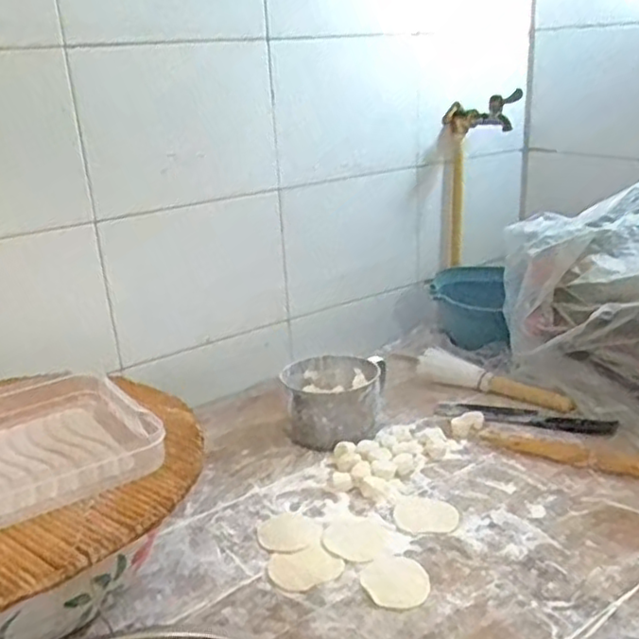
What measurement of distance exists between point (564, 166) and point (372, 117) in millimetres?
422

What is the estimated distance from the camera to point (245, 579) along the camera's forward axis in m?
0.713

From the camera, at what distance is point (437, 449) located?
0.907 m

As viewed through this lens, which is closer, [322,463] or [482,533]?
[482,533]

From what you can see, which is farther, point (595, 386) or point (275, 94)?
point (275, 94)

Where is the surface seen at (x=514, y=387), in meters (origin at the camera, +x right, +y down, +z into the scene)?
(0.296, 0.102, 1.038)

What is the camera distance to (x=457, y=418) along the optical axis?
3.196ft

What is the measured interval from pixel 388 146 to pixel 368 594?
87.9 cm

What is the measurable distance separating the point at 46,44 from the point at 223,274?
1.517 ft

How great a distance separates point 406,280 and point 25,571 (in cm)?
103.8

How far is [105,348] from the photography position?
1073 mm

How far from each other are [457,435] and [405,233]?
0.563 metres

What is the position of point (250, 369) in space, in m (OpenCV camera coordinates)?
(-0.122, 0.088, 1.216)

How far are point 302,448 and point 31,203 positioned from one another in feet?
1.692

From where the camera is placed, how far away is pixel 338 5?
4.460ft

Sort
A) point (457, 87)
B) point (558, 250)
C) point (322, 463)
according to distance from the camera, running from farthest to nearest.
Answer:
point (457, 87), point (558, 250), point (322, 463)

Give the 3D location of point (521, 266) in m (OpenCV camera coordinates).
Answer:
(0.304, -0.080, 1.031)

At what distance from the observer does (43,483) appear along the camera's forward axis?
0.621 m

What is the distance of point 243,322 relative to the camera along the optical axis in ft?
4.144

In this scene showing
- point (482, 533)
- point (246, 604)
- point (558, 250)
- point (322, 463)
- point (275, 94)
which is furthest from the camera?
point (275, 94)

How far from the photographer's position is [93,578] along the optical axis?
0.601m

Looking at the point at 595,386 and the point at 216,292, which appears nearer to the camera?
the point at 595,386

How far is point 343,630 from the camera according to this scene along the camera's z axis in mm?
645
